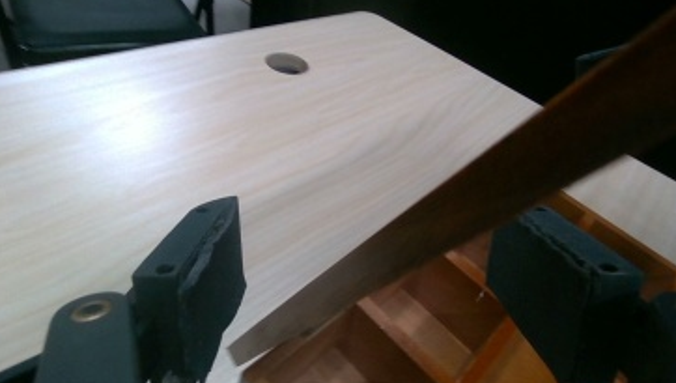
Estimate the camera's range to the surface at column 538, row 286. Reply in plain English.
In this image, the depth of the surface at column 538, row 286 is roughly 8.1 cm.
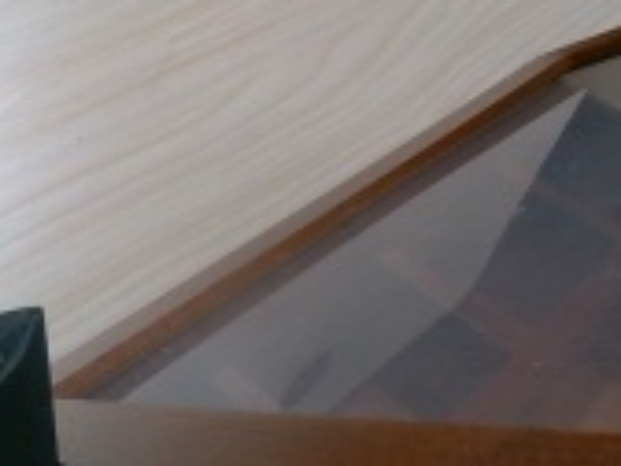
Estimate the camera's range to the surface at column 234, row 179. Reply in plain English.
In this image, the depth of the surface at column 234, row 179 is roughly 32.8 cm.
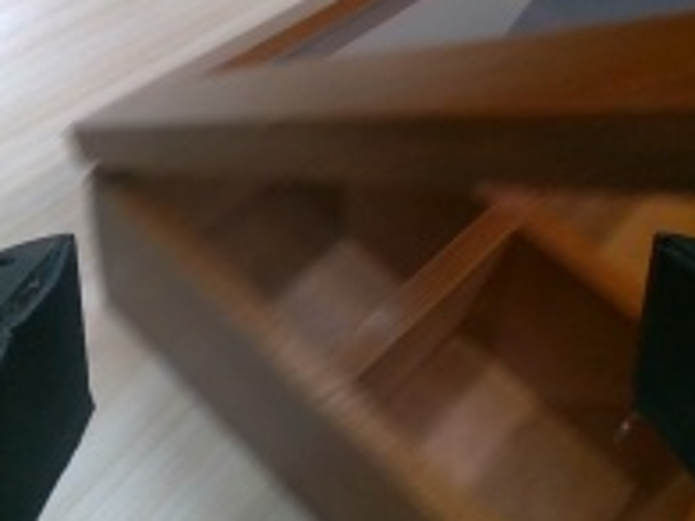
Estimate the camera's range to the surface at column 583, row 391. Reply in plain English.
In this image, the depth of the surface at column 583, row 391 is roughly 18.9 cm.
